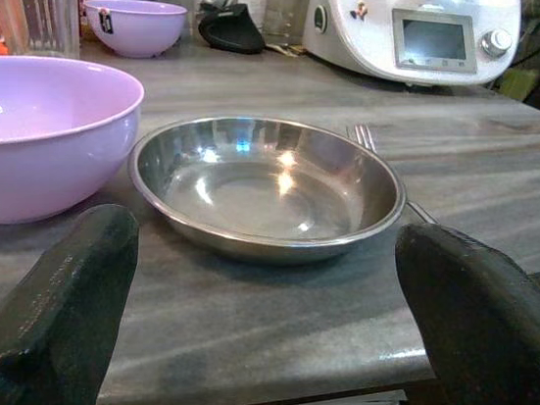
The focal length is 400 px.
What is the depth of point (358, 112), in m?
0.442
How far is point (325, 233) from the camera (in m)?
0.229
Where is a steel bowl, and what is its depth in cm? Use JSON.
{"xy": [267, 183], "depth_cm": 26.7}
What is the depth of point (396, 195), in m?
0.224
